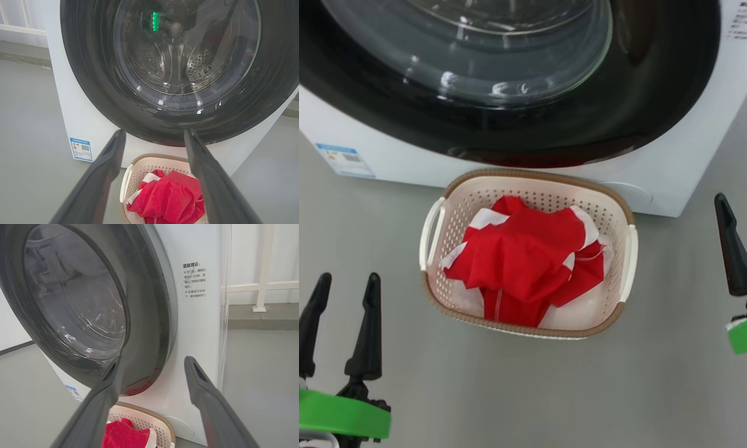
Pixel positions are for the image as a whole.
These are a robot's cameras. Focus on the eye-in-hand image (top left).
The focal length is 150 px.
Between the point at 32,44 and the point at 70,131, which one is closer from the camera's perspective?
the point at 70,131

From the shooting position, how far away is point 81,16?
0.284 m

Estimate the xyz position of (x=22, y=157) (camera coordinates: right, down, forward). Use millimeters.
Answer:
(-494, 177, 593)

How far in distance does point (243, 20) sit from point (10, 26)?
1.465 metres

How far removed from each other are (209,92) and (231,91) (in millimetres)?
53

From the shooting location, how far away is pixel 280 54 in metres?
0.268

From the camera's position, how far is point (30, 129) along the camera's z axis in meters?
0.705

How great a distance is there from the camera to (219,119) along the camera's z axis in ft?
1.221

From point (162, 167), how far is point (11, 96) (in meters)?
0.946

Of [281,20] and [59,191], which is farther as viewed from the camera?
[59,191]

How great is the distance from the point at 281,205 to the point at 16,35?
189.2cm

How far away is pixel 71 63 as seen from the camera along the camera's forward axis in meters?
0.338

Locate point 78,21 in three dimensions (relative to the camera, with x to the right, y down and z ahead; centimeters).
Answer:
(-13.6, -17.6, 28.8)

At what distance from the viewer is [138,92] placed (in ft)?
1.313

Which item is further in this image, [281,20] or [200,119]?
[200,119]

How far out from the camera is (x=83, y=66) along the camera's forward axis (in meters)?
0.336

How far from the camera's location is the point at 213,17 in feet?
0.948

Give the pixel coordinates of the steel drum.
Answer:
(172, 62)
